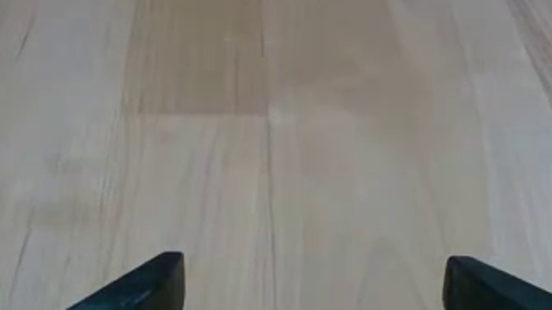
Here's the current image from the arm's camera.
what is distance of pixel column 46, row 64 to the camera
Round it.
0.17 m.

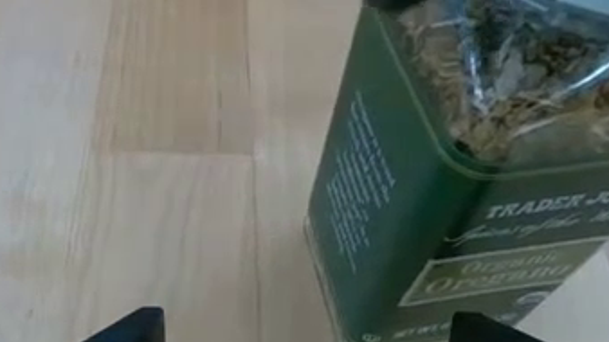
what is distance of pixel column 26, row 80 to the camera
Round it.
0.17 m.

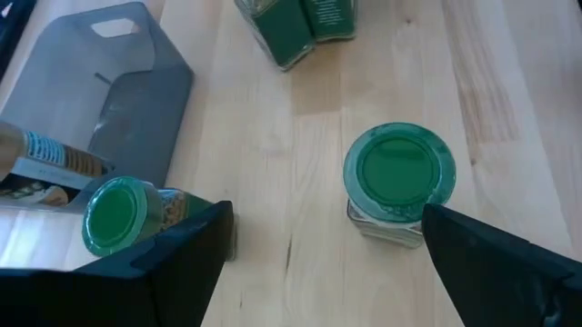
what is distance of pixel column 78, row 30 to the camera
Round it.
0.30 m.

